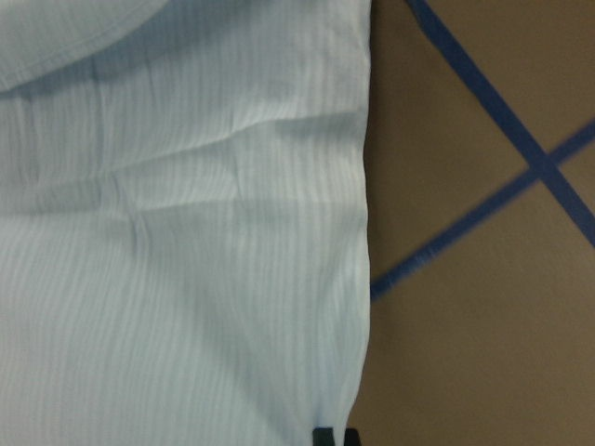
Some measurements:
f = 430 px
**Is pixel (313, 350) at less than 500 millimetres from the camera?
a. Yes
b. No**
a

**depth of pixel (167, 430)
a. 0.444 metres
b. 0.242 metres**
b

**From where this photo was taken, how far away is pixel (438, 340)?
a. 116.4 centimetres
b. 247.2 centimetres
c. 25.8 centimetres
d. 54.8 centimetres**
c

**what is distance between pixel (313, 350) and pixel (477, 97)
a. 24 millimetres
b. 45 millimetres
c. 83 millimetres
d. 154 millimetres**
d

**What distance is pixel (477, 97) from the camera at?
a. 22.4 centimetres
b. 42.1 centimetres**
a

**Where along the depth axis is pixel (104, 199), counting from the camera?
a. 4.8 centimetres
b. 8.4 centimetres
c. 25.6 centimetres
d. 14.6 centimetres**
c

